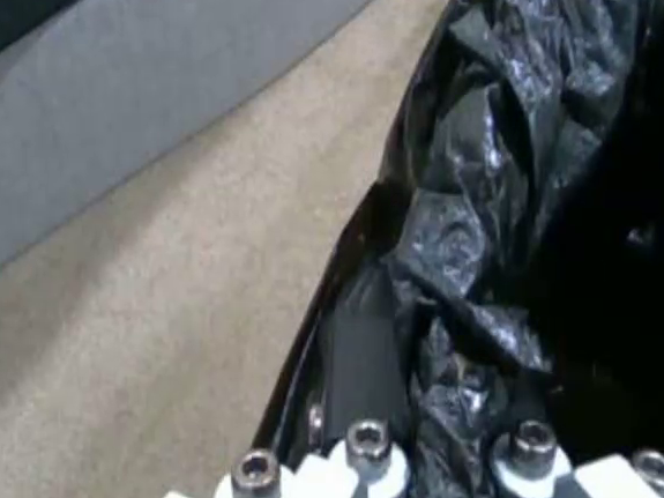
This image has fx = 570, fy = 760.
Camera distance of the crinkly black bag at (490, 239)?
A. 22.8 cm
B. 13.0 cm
B

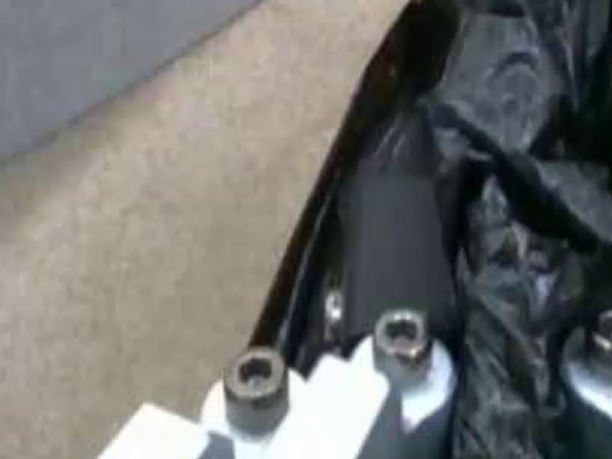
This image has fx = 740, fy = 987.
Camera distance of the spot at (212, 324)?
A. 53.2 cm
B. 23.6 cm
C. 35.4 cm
A

